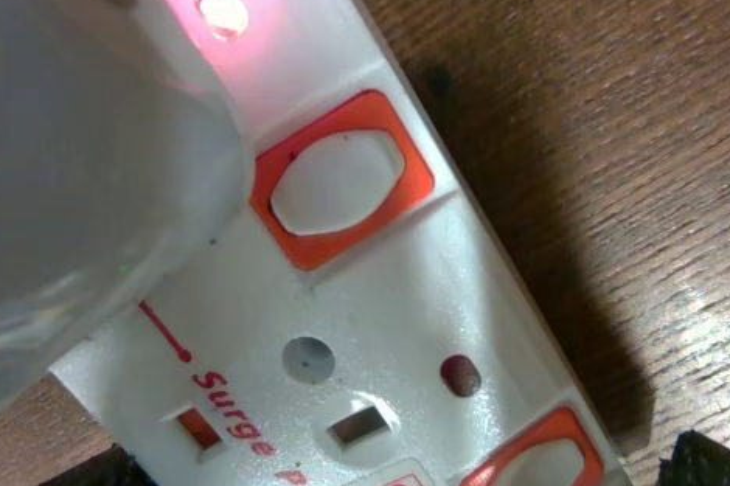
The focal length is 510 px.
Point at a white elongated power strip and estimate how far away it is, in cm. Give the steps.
Location: (331, 385)
Edges: (115, 435), (483, 224)
Size in pixels = √((483 − 115)² + (435 − 224)²) = 424 px
True size ≈ 6.4 cm
Depth = focal length × true size / size in pixels = 510 × 6.4 / 424 = 7.7 cm
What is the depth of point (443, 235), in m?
0.07
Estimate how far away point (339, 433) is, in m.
0.07
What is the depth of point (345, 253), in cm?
6.5
